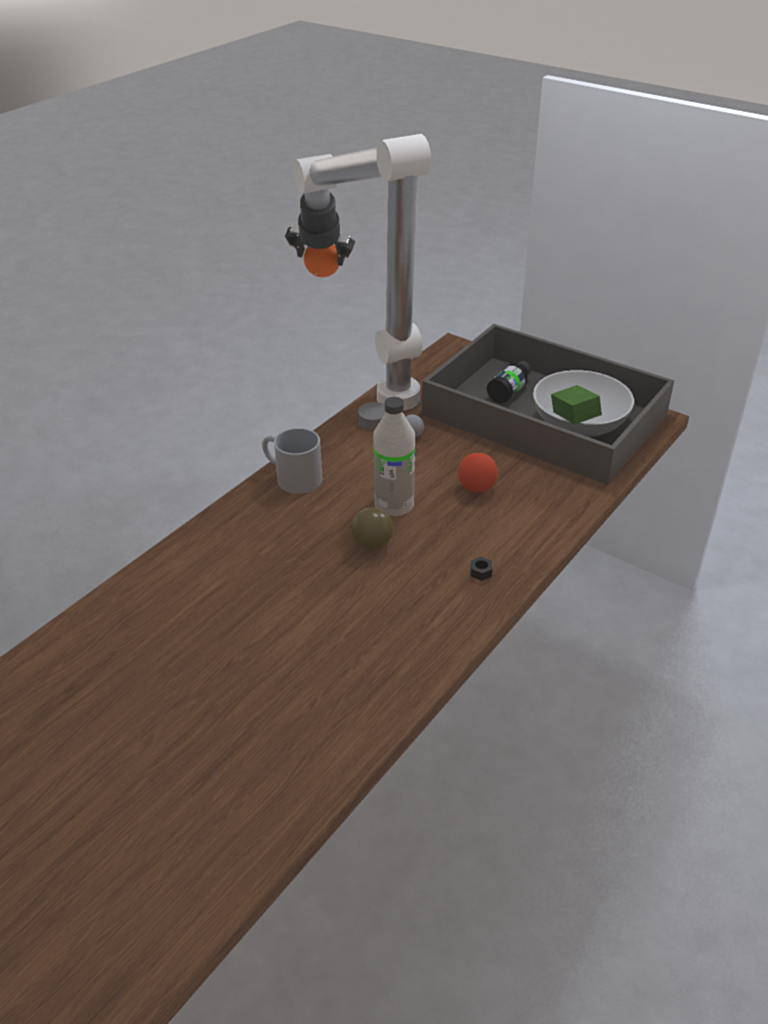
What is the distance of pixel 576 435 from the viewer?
1632mm

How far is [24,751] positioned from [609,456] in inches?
39.43

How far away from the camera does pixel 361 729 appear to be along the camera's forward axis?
125.7 centimetres

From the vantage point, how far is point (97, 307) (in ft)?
12.122

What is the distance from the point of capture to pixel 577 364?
185.9cm

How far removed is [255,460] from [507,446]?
1.341 meters

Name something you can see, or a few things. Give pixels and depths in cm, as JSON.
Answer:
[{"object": "cap", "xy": [370, 415], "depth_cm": 177.6}]

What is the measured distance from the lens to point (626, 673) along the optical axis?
2.267 metres

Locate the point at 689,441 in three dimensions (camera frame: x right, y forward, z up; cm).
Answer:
(71.1, 224.7, 16.4)

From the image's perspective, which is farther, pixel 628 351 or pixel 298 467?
pixel 628 351

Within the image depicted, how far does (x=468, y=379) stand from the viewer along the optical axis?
6.258 ft

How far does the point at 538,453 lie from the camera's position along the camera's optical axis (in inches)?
66.96

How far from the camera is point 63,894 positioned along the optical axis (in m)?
1.085

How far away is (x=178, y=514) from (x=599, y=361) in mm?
1374

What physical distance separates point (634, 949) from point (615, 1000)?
104mm

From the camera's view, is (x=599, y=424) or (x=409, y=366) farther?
(x=409, y=366)

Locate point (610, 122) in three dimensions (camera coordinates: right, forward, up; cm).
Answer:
(46.0, 196.3, 79.2)

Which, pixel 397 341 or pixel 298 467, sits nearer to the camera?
pixel 298 467
